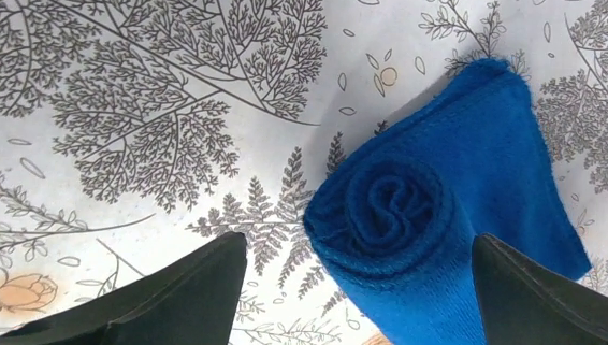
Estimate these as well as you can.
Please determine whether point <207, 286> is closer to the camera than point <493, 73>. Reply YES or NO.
YES

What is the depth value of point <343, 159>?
0.194 meters

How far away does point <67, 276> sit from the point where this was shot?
0.187 meters

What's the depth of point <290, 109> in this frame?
0.179 meters

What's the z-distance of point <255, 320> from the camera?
0.219 meters

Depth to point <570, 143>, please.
0.222 meters

